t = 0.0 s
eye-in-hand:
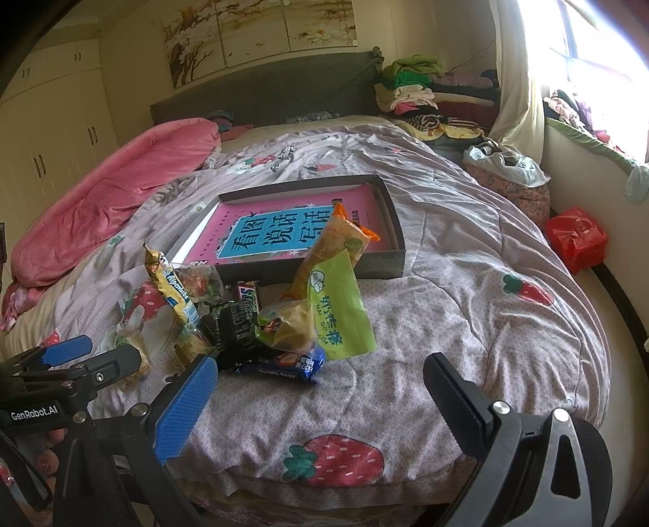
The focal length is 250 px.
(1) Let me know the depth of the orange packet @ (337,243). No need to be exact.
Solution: 214mm
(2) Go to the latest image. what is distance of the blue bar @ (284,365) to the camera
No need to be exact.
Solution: 184mm
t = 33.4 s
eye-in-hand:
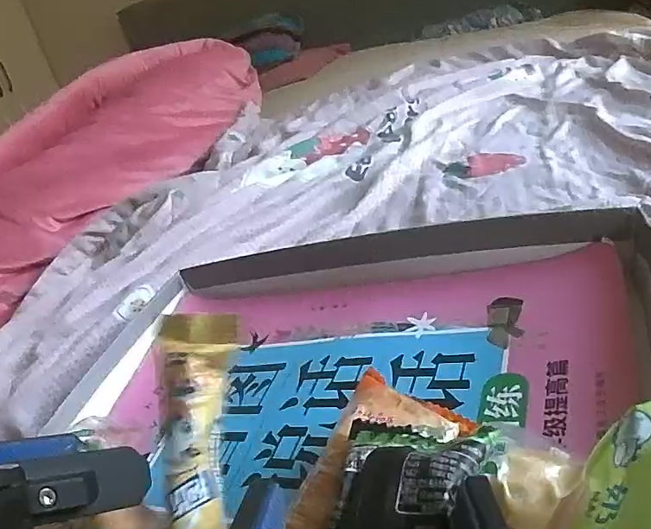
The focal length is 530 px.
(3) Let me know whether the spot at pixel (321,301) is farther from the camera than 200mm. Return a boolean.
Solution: True
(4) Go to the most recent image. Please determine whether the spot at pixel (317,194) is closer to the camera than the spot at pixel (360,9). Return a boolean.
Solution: True
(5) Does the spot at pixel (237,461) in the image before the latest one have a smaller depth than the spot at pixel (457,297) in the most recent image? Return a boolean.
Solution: True
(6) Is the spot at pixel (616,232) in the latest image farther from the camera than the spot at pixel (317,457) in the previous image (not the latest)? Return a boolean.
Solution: True
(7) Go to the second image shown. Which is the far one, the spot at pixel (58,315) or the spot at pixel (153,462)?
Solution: The spot at pixel (58,315)
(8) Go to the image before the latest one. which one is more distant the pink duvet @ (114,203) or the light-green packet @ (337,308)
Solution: The pink duvet
